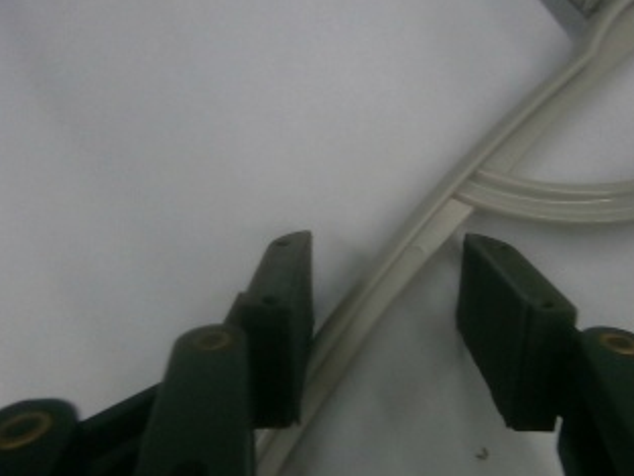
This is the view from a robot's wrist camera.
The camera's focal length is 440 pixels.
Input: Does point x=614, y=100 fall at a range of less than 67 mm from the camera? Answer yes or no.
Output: no
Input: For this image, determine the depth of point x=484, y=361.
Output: 78 mm
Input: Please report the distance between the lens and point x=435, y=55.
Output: 115 mm
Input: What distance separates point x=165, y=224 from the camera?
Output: 119 mm
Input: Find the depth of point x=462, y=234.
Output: 110 mm
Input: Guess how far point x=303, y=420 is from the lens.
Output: 108 mm
